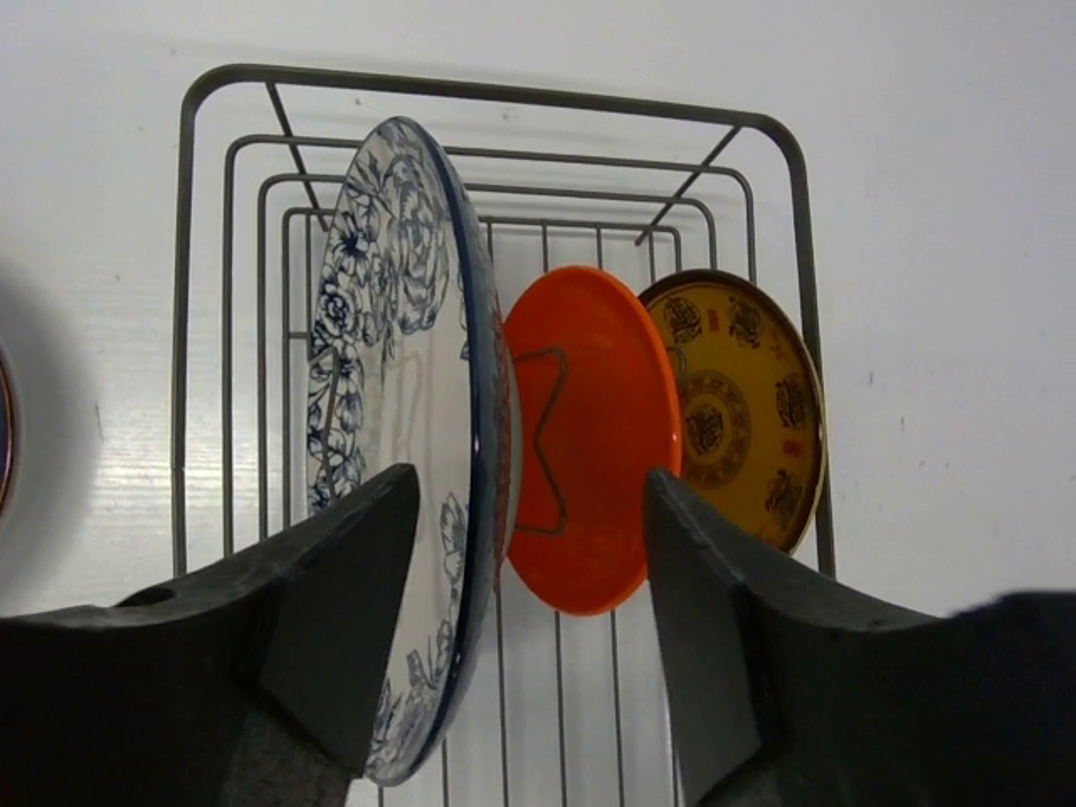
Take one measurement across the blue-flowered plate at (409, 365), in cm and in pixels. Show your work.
True span ≈ 18.1 cm
Opposite edges: (402, 118), (416, 767)
Apparent span = √((416 - 402)² + (767 - 118)²) = 649 px
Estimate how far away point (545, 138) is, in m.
0.377
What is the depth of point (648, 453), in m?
0.240
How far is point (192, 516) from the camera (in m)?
0.318
